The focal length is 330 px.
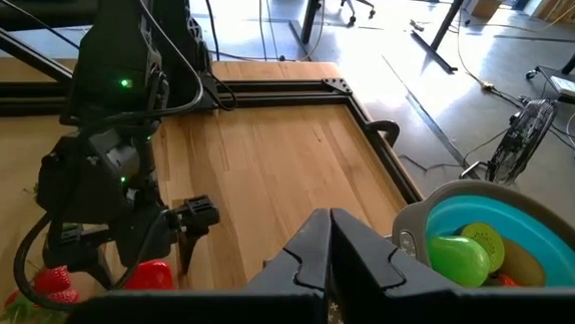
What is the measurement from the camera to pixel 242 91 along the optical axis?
733 mm

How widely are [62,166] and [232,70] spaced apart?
574mm

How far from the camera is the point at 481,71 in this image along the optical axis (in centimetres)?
310.1

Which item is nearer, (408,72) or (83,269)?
(83,269)

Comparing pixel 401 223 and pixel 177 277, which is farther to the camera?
pixel 177 277

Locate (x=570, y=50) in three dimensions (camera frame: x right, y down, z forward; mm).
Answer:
(3715, -1462, 4033)

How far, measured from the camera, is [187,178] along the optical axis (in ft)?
1.807

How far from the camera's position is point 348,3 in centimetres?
342.4

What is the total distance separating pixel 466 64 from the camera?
10.334 feet

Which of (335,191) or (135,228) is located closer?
(135,228)

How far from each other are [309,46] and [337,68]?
201.9 cm

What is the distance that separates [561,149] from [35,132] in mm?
3179

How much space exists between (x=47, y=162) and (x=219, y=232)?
26.8 centimetres

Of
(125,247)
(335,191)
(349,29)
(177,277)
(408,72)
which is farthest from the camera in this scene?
(349,29)

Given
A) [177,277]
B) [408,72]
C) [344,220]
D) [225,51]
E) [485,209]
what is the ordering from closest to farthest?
[344,220] → [485,209] → [177,277] → [225,51] → [408,72]

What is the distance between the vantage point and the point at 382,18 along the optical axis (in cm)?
357.9

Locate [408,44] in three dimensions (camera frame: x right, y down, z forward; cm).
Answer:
(123.2, -119.6, 323.9)

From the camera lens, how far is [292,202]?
1.819 feet

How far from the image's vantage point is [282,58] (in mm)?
2549

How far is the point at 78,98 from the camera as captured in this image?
309mm

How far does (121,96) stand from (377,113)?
2.176m

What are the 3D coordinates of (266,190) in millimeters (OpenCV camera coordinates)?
(-35, 48, 562)

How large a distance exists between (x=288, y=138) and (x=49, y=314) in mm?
450
